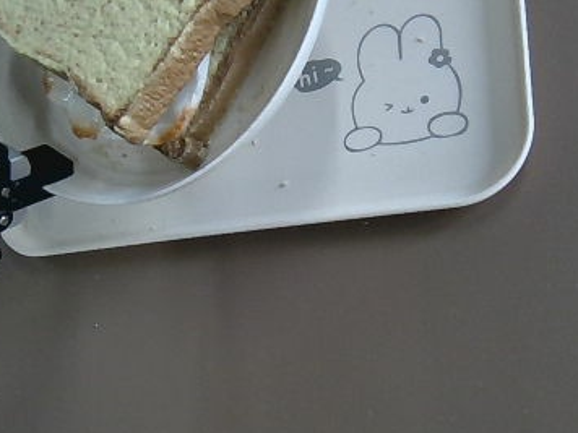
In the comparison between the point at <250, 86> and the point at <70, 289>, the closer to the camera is the point at <250, 86>.
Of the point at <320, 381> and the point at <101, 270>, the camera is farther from the point at <101, 270>.
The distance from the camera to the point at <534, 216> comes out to 333mm.
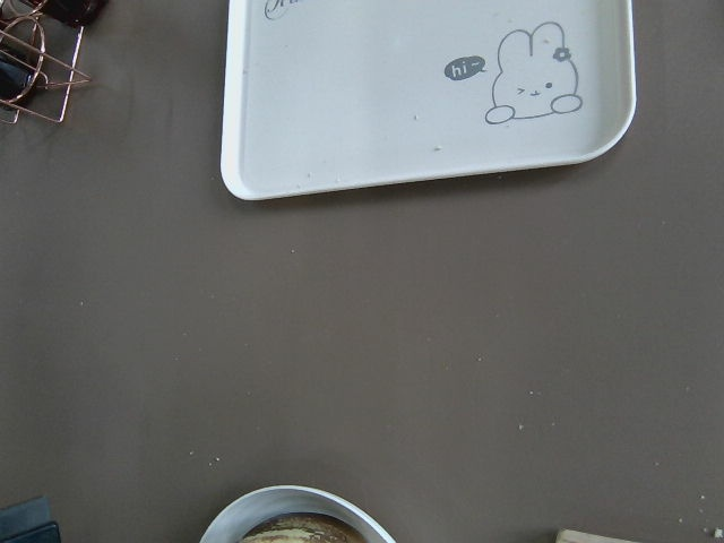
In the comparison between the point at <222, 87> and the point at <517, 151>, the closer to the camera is the point at <517, 151>.
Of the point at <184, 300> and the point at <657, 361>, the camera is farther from the point at <184, 300>.
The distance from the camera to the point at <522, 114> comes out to 338mm.
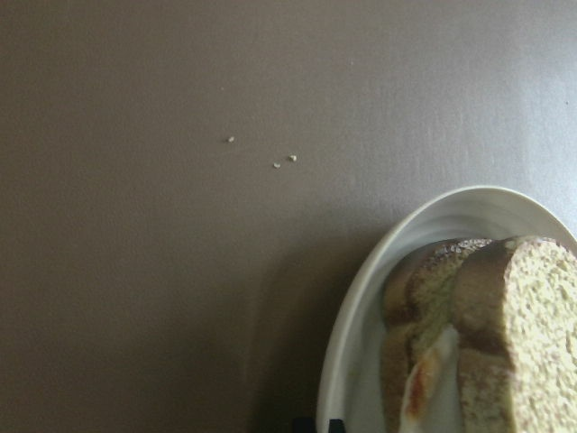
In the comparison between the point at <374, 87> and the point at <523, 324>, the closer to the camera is the point at <523, 324>.
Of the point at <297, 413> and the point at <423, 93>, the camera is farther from the point at <423, 93>.
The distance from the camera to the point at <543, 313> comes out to 154mm.
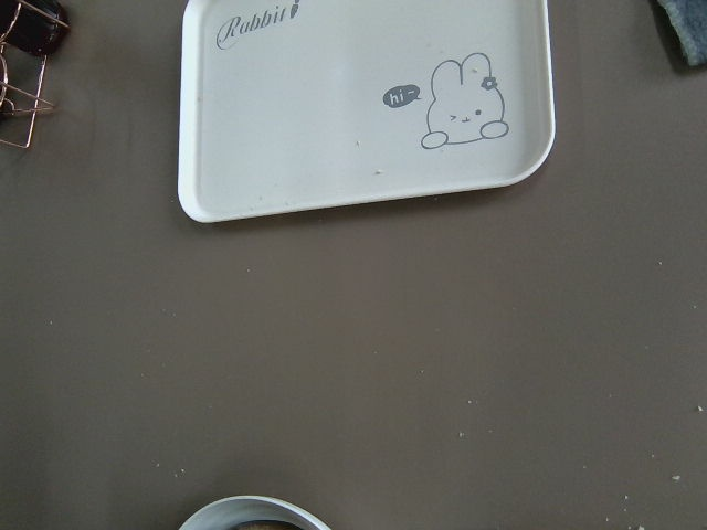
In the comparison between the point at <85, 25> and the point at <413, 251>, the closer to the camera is the point at <413, 251>.
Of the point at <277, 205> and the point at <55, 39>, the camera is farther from the point at <55, 39>.
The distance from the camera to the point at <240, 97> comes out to 438mm.
